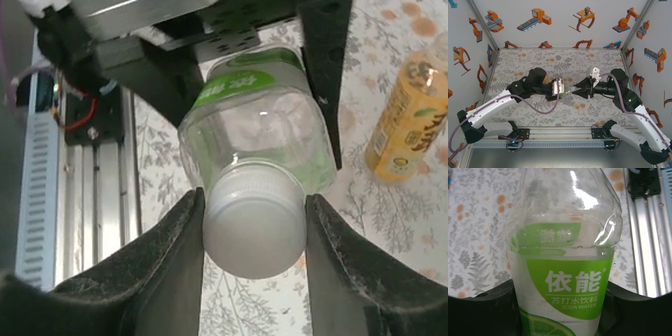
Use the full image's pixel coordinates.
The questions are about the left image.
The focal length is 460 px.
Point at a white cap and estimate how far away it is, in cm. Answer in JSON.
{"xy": [256, 232], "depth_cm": 13.6}
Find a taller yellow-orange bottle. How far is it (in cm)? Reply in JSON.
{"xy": [418, 110], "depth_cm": 41.1}
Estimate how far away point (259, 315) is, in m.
0.46
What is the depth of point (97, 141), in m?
0.56
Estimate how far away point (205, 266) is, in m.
0.49
